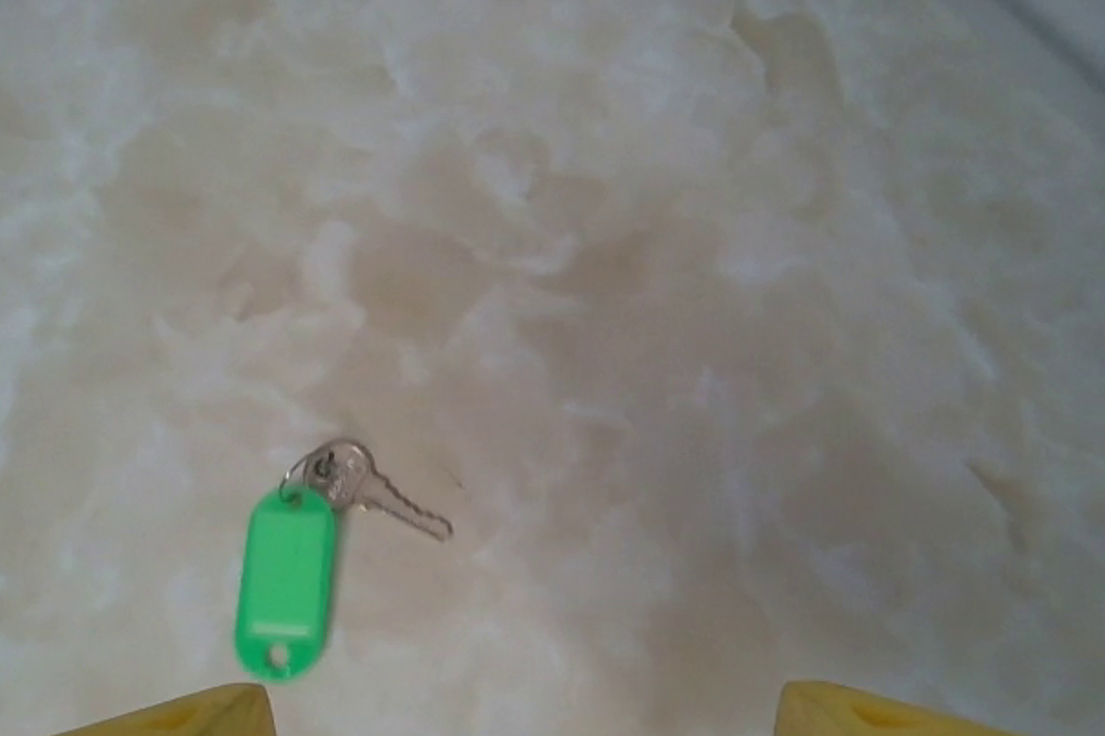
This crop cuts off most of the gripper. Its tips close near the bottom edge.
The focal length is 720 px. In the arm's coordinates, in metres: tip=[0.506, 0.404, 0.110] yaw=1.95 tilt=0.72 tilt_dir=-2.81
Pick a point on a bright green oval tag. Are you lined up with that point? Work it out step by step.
Bright green oval tag: pixel (284, 610)
Going straight down, the gripper lands at: (506, 682)
Offset right in the image ~ -0.056 m
Offset up in the image ~ 0.017 m
Image right, in the arm's axes = (cos(yaw), sin(yaw)) = (cos(1.95), sin(1.95)) = (-0.370, 0.929)
Image up, in the arm's axes = (-sin(yaw), cos(yaw)) = (-0.929, -0.370)
Move = offset right * image right + offset up * image up = -0.056 * (-0.370, 0.929) + 0.017 * (-0.929, -0.370) = (0.005, -0.058) m
Goal = tip + move = (0.506, 0.404) + (0.005, -0.058) = (0.511, 0.346) m
Distance to move = sqrt(0.005**2 + (-0.058)**2) = 0.058 m
Lined up (within 0.02 m)? 0.058 >= 0.02, so no
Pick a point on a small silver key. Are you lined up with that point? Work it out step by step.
Small silver key: pixel (344, 473)
Going straight down, the gripper lands at: (506, 682)
Offset right in the image ~ -0.043 m
Offset up in the image ~ 0.052 m
Image right, in the arm's axes = (cos(yaw), sin(yaw)) = (cos(1.95), sin(1.95)) = (-0.370, 0.929)
Image up, in the arm's axes = (-sin(yaw), cos(yaw)) = (-0.929, -0.370)
Move = offset right * image right + offset up * image up = -0.043 * (-0.370, 0.929) + 0.052 * (-0.929, -0.370) = (-0.032, -0.059) m
Goal = tip + move = (0.506, 0.404) + (-0.032, -0.059) = (0.474, 0.345) m
Distance to move = sqrt((-0.032)**2 + (-0.059)**2) = 0.067 m
Lined up (within 0.02 m)? 0.067 >= 0.02, so no
